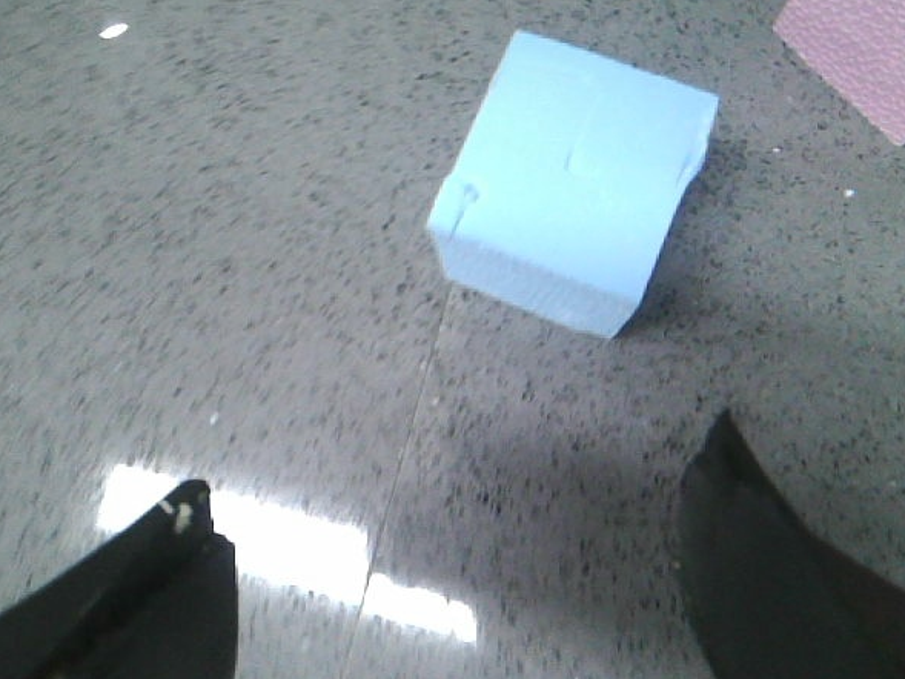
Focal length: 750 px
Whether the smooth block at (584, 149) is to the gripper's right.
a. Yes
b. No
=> a.
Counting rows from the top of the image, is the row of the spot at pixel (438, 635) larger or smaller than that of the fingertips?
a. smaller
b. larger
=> b.
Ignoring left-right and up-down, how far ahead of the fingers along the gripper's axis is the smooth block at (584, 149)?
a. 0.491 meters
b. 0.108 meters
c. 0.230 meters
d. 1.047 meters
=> b.
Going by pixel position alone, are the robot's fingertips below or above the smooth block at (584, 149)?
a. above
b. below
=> b.
